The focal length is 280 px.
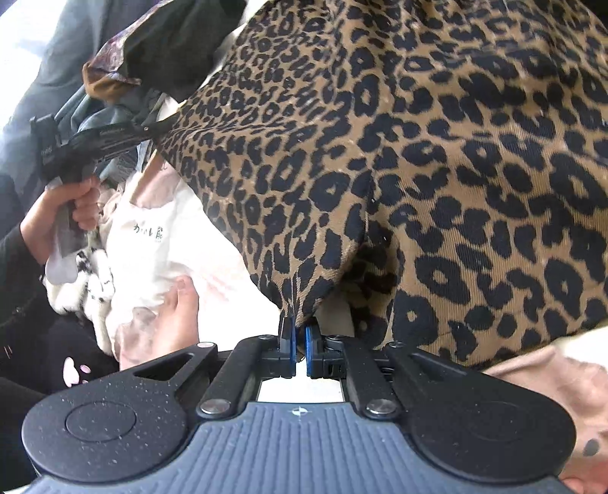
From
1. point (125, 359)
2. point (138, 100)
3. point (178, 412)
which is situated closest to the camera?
point (178, 412)

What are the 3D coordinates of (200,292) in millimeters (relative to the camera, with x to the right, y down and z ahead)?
(-118, 37, 320)

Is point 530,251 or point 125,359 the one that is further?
point 125,359

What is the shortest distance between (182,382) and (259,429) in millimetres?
26

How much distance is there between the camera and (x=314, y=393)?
20.4cm

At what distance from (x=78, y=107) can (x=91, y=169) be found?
0.37 m

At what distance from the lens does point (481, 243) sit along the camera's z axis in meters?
0.13

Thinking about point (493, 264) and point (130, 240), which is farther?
point (130, 240)

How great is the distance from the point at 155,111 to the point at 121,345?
44.0cm

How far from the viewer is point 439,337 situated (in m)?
0.14

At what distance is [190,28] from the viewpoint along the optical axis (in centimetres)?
32.3

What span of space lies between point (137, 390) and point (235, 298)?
0.22m

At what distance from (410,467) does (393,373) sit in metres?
0.04

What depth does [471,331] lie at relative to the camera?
134 millimetres

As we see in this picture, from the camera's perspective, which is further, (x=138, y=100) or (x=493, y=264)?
(x=138, y=100)

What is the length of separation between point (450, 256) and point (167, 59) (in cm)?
47.0

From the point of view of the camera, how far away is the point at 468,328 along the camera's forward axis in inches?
5.30

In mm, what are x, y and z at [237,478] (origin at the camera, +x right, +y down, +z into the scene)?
(-11, 38, 38)

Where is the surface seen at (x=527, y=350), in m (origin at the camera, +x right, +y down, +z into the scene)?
(0.124, 0.049, 0.114)

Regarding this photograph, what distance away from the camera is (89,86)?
1.160 feet

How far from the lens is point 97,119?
39.1 centimetres

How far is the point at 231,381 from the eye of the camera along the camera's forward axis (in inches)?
2.73

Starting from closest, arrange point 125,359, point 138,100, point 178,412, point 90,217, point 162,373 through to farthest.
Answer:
point 178,412 < point 162,373 < point 90,217 < point 125,359 < point 138,100
